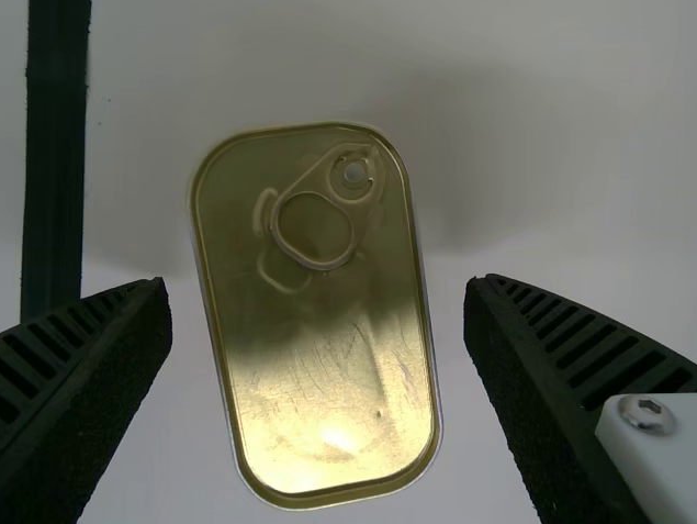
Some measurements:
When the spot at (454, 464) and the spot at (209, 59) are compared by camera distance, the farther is the spot at (454, 464).
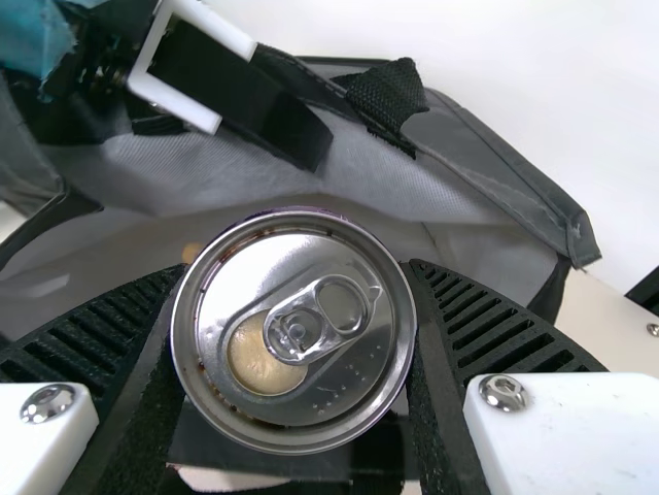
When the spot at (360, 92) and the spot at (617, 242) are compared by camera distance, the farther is the spot at (617, 242).
